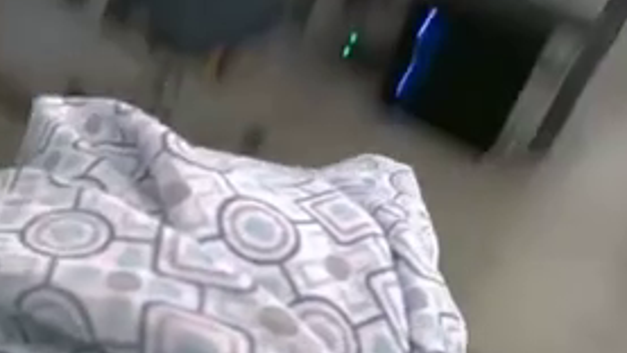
### What's the 3D distance the surface at 168,173 to the surface at 410,152, in cm? Roughly is fine.
281

### Camera-to-surface at 168,173 range, in cm? Roughly is fine.
9

### Which has more distance from the camera: the surface at 546,315 or the surface at 250,207?
surface at 546,315

### What is the range offset of the surface at 313,39 behind the surface at 576,243, in cm? Roughly is fine.
60

### For this image, determine the depth of the surface at 410,152. [cm] Roughly is fine.
288

### What distance is the surface at 560,91 from the camera at, in cm? Roughly is fine.
289

